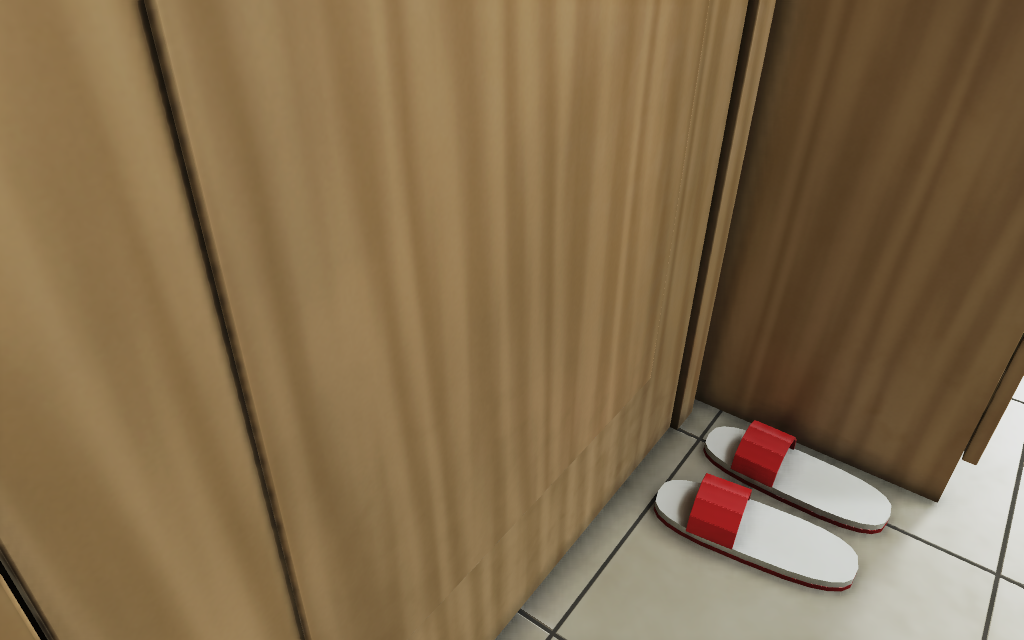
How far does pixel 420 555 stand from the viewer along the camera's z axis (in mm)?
590

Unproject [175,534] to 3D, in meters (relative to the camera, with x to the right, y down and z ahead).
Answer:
(-0.176, 0.112, 0.378)

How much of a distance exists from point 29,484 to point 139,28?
0.19 m

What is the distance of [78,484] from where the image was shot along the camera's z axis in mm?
322

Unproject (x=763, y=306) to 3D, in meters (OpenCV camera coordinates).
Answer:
(0.355, -0.019, 1.022)

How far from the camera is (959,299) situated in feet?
2.83

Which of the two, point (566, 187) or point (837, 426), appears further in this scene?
point (837, 426)

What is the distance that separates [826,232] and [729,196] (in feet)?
0.44

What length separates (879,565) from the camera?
0.91 m

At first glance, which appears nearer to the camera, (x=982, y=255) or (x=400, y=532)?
(x=400, y=532)

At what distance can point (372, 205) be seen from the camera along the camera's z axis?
0.40 metres

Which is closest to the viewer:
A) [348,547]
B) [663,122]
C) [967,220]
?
[348,547]

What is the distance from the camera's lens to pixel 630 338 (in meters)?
0.81

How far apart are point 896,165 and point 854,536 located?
0.47 metres

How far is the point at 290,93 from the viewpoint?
33.4 cm

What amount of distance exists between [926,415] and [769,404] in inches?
8.26

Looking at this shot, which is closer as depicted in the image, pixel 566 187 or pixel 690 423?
pixel 566 187

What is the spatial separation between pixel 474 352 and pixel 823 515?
0.65 metres

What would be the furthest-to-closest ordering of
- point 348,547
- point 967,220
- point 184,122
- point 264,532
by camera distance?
point 967,220 → point 348,547 → point 264,532 → point 184,122

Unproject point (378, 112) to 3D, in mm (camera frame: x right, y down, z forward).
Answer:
(-71, -110, 383)

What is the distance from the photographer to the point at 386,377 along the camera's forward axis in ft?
1.54

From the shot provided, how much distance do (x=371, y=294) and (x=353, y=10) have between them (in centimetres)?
15.7

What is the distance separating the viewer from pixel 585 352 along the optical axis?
722 millimetres
